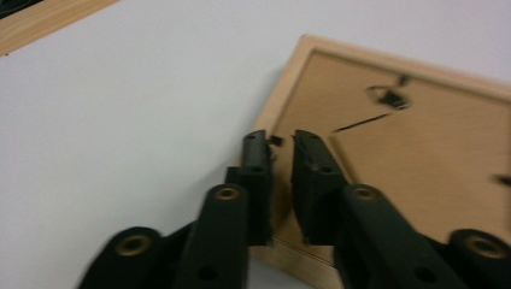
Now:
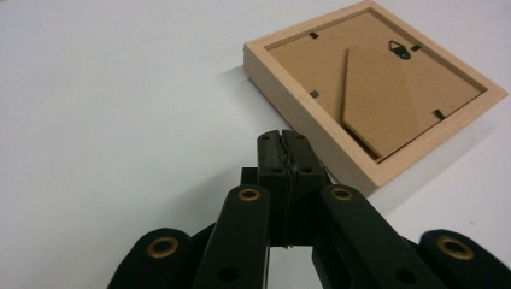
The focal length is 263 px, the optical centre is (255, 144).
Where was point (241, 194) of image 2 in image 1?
on the gripper
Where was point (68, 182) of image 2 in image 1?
out of view
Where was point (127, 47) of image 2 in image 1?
[126, 109]
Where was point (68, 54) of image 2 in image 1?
[62, 127]
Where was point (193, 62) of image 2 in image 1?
[205, 122]
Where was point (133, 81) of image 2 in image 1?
[136, 158]
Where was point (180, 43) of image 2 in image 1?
[187, 97]
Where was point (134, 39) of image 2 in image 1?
[134, 96]
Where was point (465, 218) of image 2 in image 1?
out of view
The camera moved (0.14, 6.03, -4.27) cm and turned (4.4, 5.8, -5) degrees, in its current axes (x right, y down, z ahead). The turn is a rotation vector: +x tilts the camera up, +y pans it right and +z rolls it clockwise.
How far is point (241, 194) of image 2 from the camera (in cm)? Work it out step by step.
In image 1: it moves with the camera, so can't triangulate
Depth by eye: about 7.4 cm
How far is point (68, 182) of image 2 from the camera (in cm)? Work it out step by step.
In image 1: out of view, so can't triangulate
Depth by eye: about 14.9 cm
